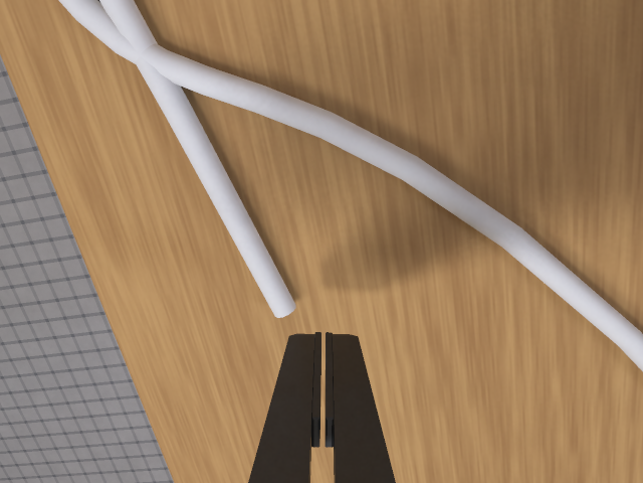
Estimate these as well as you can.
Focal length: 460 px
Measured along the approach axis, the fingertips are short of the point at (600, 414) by 15 millimetres.
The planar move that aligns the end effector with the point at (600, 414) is 81 millimetres to the right and 35 millimetres down.
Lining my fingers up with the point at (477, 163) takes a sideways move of 37 millimetres to the right.
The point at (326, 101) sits 108 millimetres from the camera.
